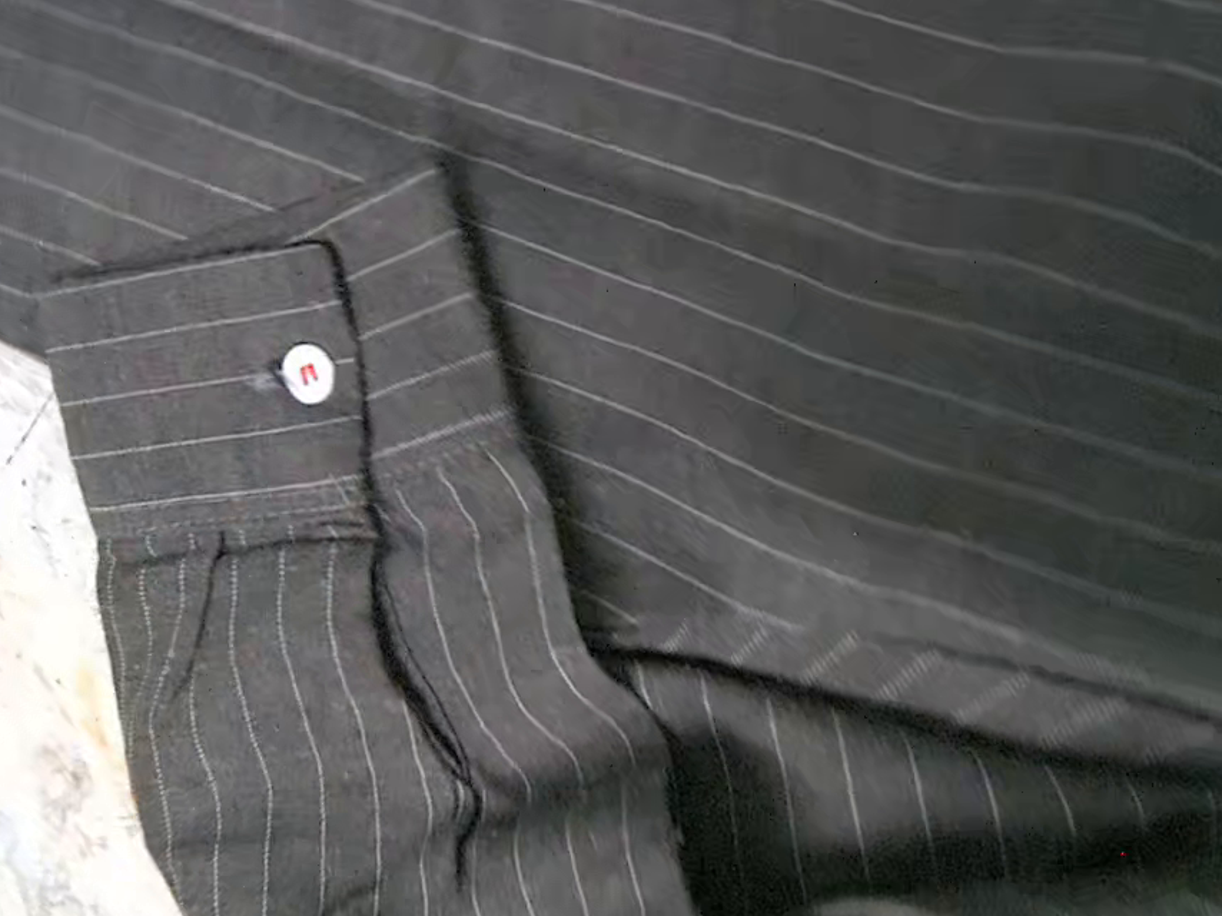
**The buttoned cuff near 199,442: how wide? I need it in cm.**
Around 6.0 centimetres across.

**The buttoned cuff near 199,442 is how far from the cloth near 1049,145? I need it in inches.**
About 7.0 inches apart.

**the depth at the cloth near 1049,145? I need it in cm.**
It's roughly 17.0 centimetres from the lens.

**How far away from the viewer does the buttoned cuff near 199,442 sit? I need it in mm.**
Looks like 213 millimetres.

